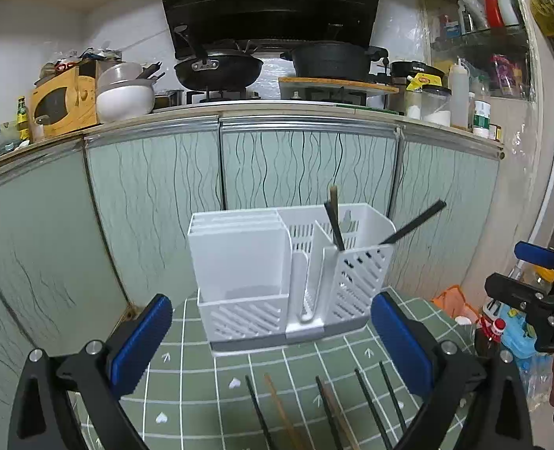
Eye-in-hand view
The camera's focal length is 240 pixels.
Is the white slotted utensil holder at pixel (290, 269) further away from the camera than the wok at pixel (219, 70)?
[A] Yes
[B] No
[B]

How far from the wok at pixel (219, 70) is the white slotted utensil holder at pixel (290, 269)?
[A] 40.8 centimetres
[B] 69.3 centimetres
[B]

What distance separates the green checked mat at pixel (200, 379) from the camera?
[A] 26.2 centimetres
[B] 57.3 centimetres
[A]

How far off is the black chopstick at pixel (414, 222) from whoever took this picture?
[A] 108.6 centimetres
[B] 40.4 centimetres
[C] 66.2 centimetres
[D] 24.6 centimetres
[D]

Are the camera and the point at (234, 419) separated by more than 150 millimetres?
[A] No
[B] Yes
[B]

